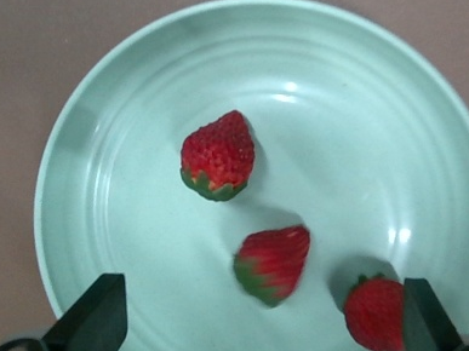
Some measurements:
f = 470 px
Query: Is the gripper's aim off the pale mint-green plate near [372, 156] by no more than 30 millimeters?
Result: No
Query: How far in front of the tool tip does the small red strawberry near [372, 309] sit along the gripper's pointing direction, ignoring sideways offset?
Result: Estimated 3.3 centimeters.
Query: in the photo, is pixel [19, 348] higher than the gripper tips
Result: No.
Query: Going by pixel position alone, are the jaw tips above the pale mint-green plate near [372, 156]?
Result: No.
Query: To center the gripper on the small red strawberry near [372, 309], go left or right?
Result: For the small red strawberry near [372, 309], it's right.
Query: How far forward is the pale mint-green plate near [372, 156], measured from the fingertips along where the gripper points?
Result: Around 5.5 centimeters to go.
